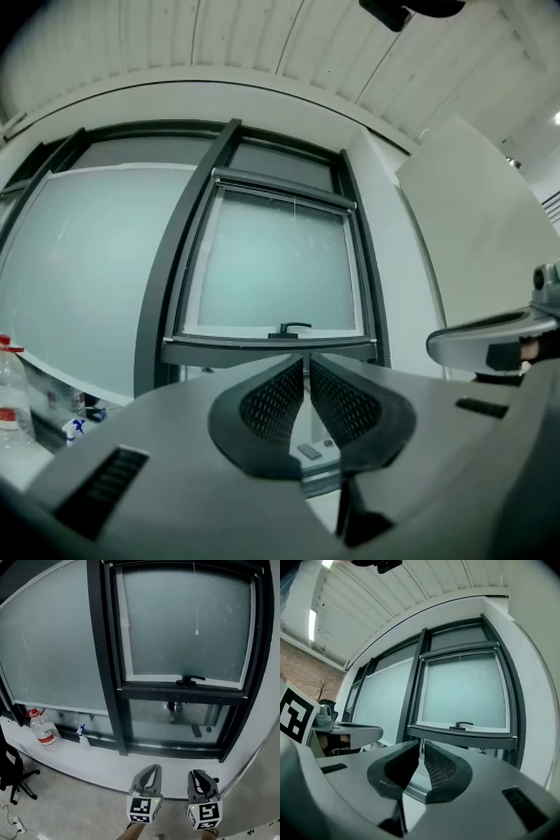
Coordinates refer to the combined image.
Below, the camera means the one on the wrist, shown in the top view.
If I'm looking through this camera, how far away is the handle at pixel (283, 327)? Use inches. Round it.
The camera is 25in from the handle at pixel (283, 327).
If I'm looking through this camera, how far away is the spot at (425, 178)? Use inches. Round it.
The camera is 18in from the spot at (425, 178).
If I'm looking through this camera, how far away is the spot at (249, 286)? Use inches. Round it.
The camera is 28in from the spot at (249, 286).
If I'm looking through this camera, how far away is the spot at (290, 283)? Use inches. Round it.
The camera is 29in from the spot at (290, 283).
If I'm looking through this camera, how far away is the spot at (237, 294)? Use inches. Round it.
The camera is 27in from the spot at (237, 294).
If I'm looking through this camera, how far away is the spot at (428, 265)? Use inches. Round it.
The camera is 19in from the spot at (428, 265).
distance from camera to the spot at (249, 211)? Use inches. Round it.
Around 33in.
